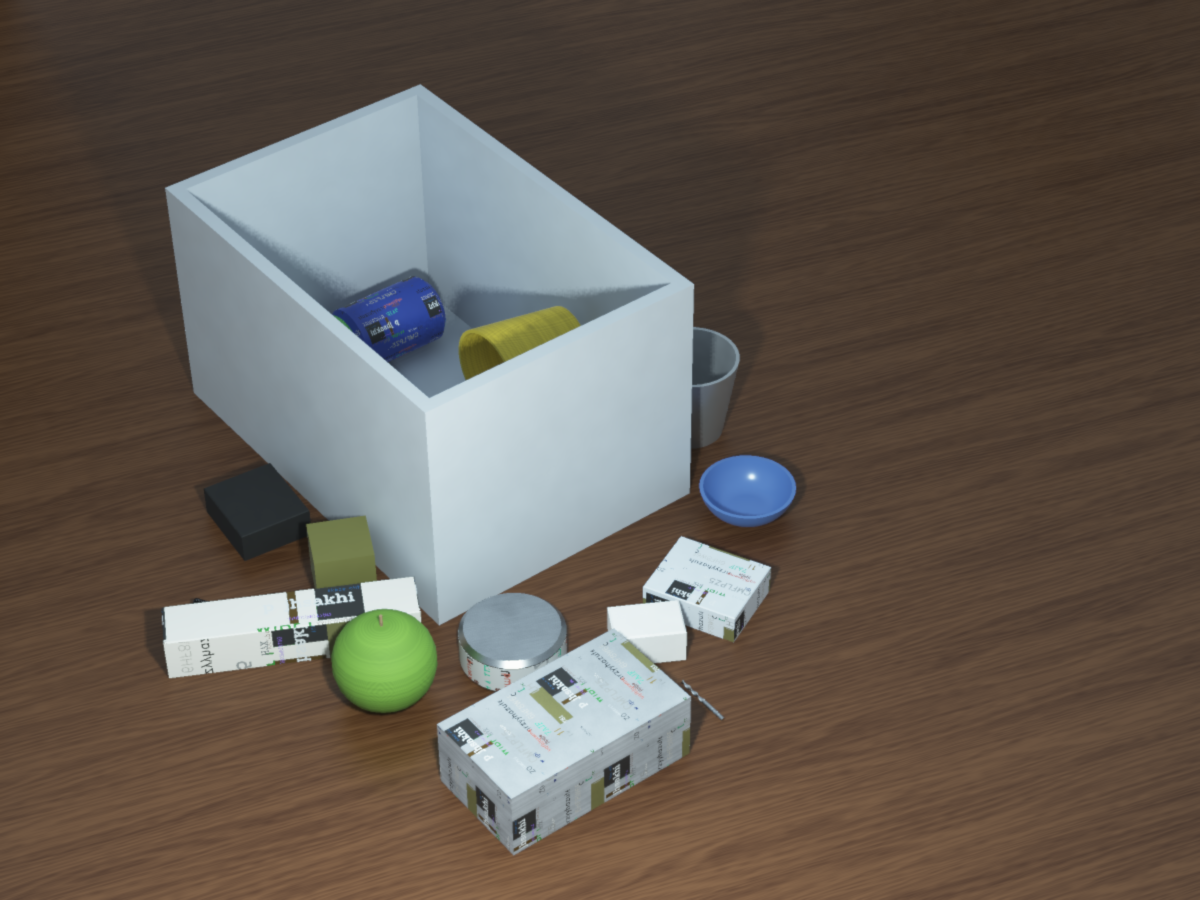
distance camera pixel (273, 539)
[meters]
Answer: ~2.12 metres
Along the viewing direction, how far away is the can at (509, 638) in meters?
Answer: ~1.99 metres
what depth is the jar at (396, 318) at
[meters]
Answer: ~2.27 metres
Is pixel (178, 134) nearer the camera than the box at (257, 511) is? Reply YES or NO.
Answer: NO
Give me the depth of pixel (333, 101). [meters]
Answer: ~2.65 metres
